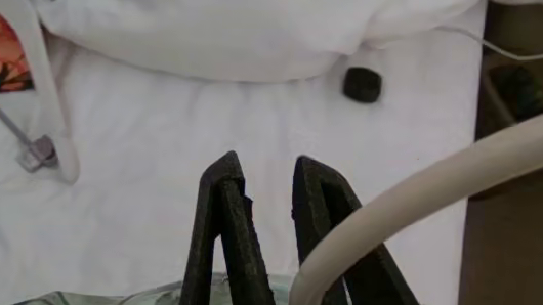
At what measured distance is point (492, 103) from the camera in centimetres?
152.3

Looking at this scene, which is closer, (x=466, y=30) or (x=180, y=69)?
(x=180, y=69)

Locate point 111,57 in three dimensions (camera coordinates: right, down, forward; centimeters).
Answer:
(-23.2, -13.5, 94.8)

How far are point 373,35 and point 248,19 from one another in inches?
7.06

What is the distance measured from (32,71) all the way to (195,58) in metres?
0.216

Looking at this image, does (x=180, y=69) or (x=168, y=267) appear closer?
(x=168, y=267)

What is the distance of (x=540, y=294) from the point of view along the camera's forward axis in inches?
60.31

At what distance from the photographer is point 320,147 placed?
0.932m

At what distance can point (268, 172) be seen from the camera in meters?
0.891

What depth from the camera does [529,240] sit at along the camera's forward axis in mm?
1610

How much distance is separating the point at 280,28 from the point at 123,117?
0.790 ft

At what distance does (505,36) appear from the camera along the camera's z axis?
140.9cm

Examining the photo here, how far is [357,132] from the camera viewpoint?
37.79 inches

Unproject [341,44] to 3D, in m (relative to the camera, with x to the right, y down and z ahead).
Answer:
(0.091, -0.143, 0.909)

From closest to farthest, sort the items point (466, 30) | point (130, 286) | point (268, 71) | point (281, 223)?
1. point (130, 286)
2. point (281, 223)
3. point (268, 71)
4. point (466, 30)

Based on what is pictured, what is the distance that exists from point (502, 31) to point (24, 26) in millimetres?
964

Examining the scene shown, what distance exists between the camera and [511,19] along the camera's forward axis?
1.382m

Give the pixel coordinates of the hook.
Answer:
[540,128]
